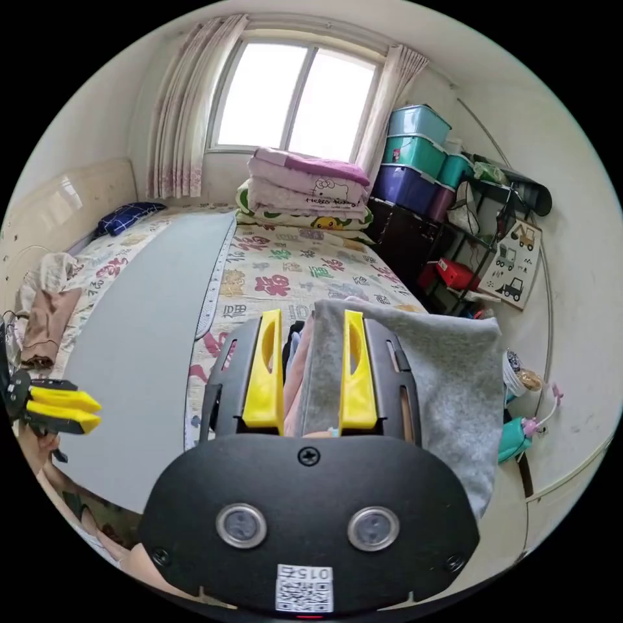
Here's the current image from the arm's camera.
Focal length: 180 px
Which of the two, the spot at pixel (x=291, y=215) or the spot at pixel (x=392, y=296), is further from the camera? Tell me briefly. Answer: I think the spot at pixel (x=291, y=215).
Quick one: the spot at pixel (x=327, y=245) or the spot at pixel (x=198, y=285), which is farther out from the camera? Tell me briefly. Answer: The spot at pixel (x=327, y=245).
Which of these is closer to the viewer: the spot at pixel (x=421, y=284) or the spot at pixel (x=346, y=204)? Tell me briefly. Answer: Looks like the spot at pixel (x=346, y=204).
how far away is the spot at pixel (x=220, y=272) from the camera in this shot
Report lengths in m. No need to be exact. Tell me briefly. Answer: Close to 0.7 metres.
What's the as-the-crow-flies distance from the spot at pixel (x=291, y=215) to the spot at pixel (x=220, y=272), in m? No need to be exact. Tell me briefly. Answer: Close to 0.8 metres.
